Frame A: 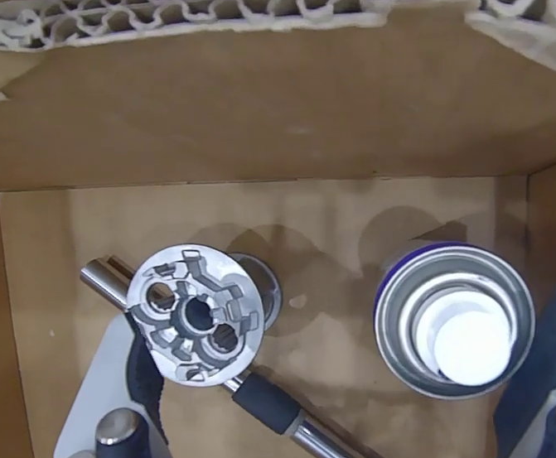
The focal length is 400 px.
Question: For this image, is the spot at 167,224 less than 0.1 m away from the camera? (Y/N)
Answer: N

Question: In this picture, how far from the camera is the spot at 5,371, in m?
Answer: 0.252

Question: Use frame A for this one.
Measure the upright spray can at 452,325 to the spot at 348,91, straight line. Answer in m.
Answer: 0.060

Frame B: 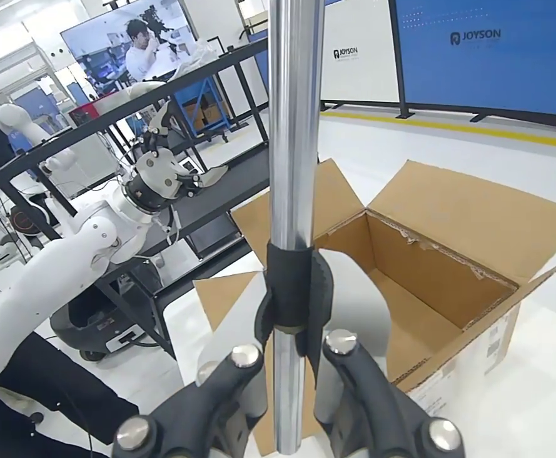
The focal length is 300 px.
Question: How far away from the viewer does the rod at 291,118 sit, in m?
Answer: 0.094

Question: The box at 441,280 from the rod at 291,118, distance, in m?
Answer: 0.452

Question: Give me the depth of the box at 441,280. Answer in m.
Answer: 0.451

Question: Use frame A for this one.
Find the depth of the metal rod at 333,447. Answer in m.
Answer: 0.194

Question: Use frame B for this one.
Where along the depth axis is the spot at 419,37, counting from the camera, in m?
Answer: 2.328

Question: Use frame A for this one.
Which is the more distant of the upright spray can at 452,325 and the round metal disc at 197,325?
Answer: round metal disc

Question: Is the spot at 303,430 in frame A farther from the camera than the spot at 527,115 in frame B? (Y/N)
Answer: N

